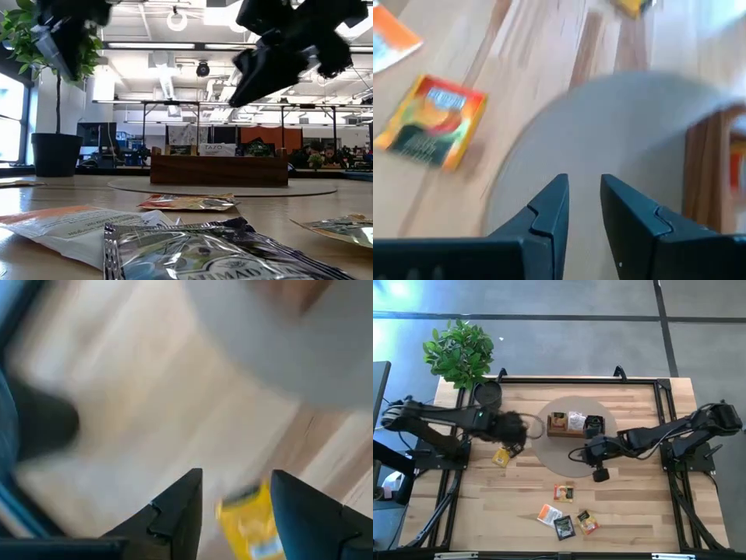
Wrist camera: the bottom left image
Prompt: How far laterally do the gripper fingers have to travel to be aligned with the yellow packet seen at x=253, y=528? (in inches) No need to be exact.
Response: right 1

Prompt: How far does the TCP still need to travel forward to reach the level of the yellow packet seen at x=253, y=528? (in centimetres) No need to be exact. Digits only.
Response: 13

